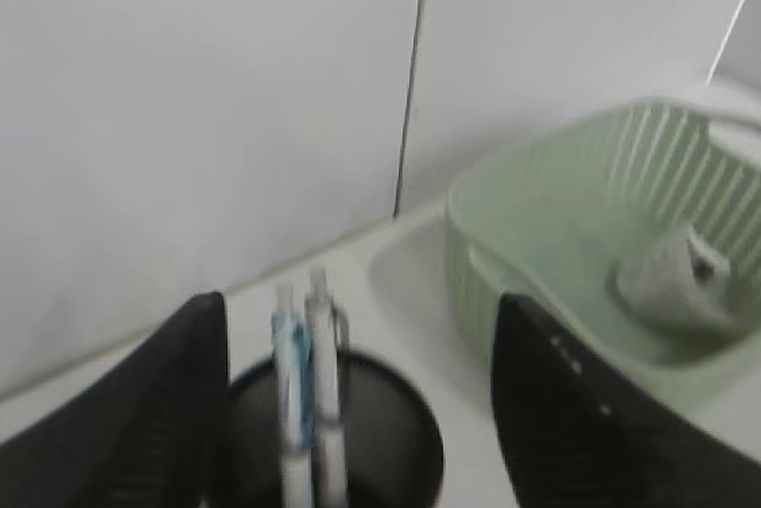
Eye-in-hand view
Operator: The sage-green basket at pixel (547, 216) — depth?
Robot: 43 cm.
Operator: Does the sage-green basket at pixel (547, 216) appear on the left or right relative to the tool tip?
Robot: Right.
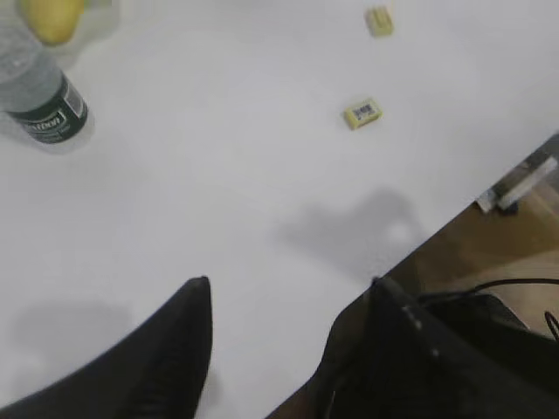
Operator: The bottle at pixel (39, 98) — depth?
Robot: 35 cm.
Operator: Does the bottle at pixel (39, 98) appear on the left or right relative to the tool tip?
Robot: Left.
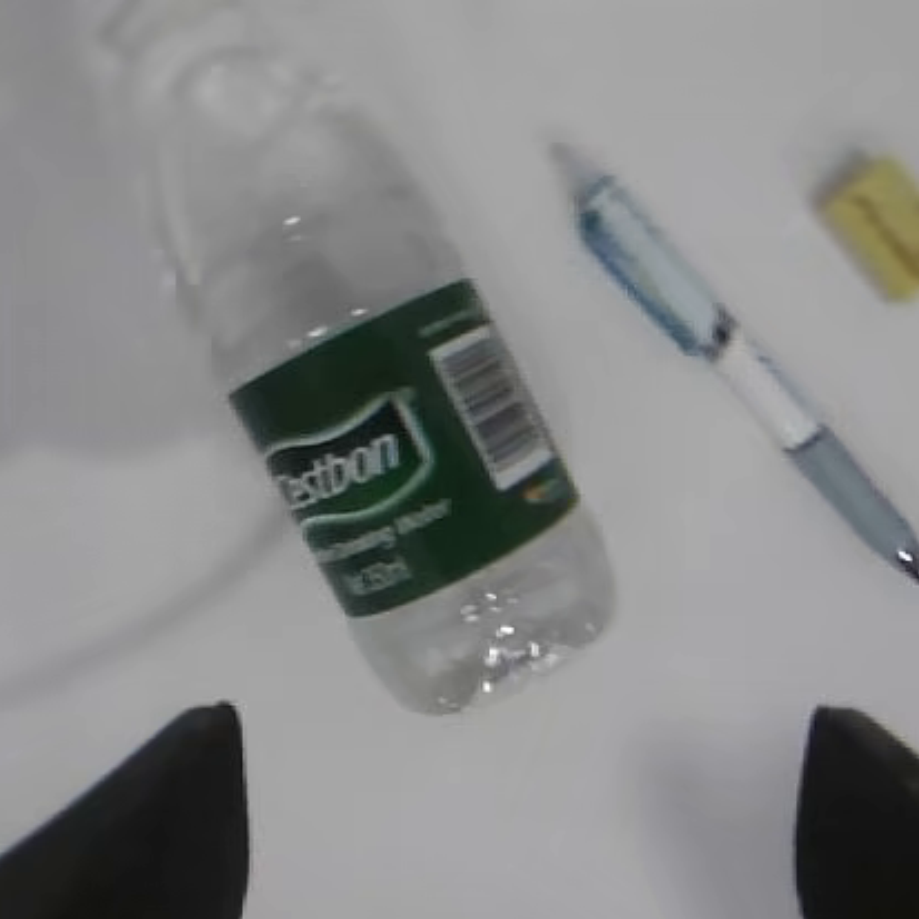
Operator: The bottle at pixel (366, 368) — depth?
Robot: 21 cm.
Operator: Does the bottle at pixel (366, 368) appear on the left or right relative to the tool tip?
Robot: Left.
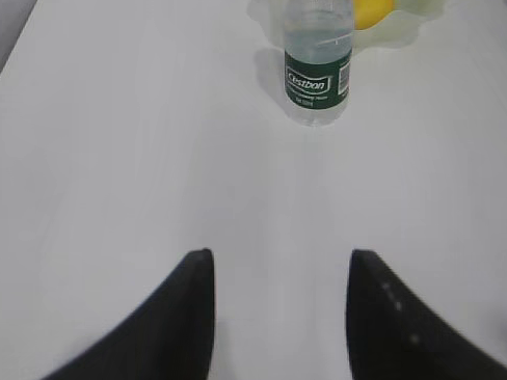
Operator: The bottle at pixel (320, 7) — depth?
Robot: 39 cm.
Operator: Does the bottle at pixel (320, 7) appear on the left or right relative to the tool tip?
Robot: Right.
